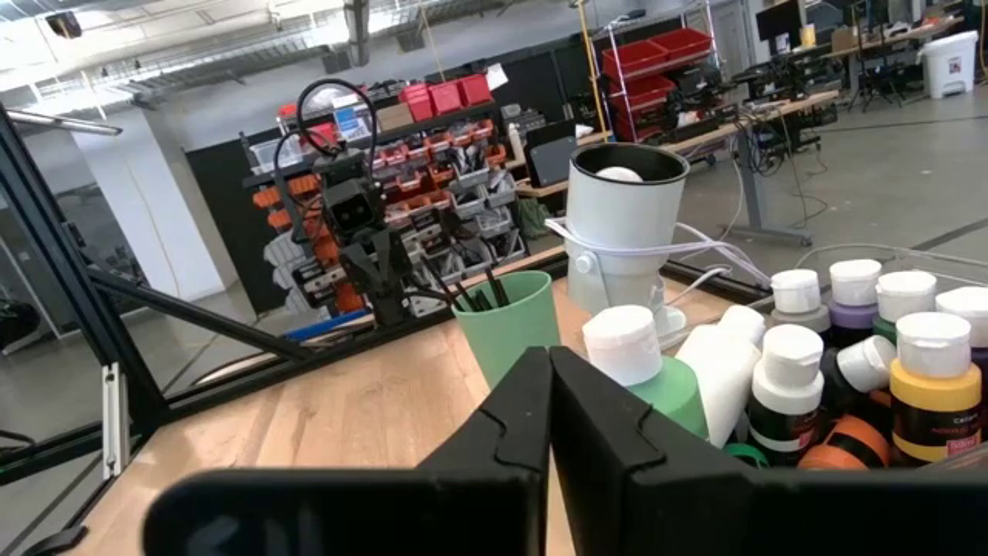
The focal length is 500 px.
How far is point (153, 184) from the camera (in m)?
4.404
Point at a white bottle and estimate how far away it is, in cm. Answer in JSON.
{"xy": [718, 349], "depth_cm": 30.2}
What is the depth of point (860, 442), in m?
0.268
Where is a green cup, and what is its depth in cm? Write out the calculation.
Location: (510, 329)
Endpoints: (470, 343), (553, 303)
Size in pixels = √((553 - 470)² + (343 - 303)²) = 92 px
Actual size ≈ 7.4 cm
Depth = focal length × actual size / size in pixels = 500 × 7.4 / 92 = 40.2 cm
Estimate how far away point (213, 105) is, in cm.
457.4
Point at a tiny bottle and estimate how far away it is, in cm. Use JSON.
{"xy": [788, 380], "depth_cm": 26.7}
